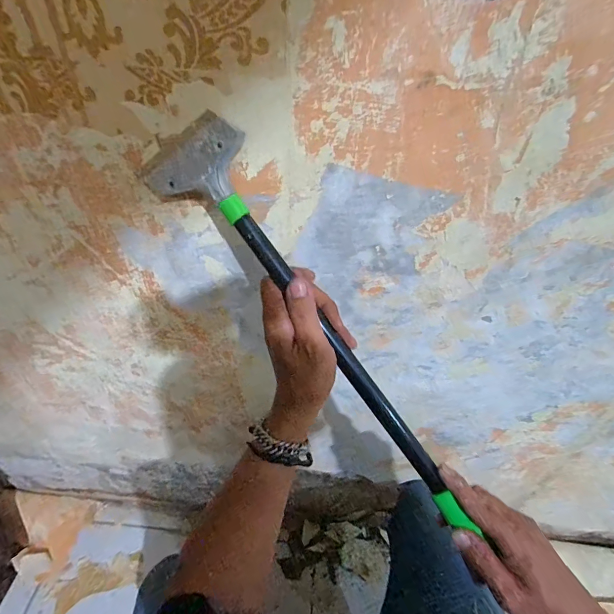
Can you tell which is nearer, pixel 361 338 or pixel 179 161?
pixel 179 161

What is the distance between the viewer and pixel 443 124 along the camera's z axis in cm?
29.7

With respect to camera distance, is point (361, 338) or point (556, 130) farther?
point (361, 338)

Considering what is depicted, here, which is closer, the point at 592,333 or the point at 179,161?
the point at 179,161

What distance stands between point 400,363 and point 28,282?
484 mm

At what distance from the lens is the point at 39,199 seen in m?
0.381

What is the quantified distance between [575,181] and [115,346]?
567 millimetres

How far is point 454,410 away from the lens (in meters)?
0.561

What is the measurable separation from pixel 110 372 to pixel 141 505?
0.587 meters

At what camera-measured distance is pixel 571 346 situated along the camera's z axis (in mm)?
444

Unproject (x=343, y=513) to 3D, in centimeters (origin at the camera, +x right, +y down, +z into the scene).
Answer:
(9.1, 51.3, 92.5)

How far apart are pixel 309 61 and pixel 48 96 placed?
0.222 m

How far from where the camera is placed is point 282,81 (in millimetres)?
288

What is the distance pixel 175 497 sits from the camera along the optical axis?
92.5 cm

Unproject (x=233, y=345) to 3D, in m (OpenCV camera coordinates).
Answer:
(-0.100, 0.052, 0.501)

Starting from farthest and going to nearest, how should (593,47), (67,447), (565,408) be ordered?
(67,447) → (565,408) → (593,47)

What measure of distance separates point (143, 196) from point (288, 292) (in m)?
0.181

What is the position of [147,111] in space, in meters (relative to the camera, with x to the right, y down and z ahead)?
(-0.134, -0.164, 0.312)

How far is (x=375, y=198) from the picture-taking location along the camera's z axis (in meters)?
0.344

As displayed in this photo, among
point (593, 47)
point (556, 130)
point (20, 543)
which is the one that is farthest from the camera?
point (20, 543)

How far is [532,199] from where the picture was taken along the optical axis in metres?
0.332

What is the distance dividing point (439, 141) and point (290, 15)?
146mm

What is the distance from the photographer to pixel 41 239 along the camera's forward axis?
0.414 meters
